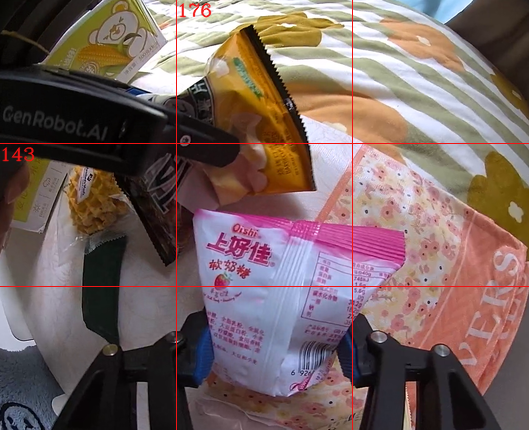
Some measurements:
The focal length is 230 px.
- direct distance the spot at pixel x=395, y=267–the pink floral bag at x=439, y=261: 80 millimetres
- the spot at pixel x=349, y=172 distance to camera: 154 millimetres
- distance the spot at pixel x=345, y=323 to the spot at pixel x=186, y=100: 112 millimetres
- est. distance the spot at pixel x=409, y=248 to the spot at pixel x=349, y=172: 68 millimetres
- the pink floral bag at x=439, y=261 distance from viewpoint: 119 millimetres
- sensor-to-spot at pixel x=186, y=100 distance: 84 millimetres
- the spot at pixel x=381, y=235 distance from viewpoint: 84 millimetres
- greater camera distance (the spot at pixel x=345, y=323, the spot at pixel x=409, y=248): the spot at pixel x=409, y=248
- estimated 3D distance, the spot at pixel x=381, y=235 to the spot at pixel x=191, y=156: 83 millimetres
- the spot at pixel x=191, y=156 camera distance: 85 millimetres
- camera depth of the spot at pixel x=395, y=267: 78 millimetres
